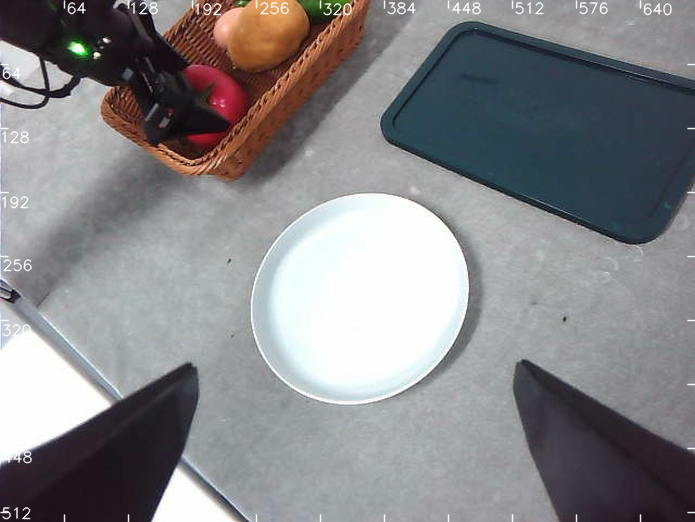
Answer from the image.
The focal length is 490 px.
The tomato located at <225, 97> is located 44cm from the end effector's fingertips.
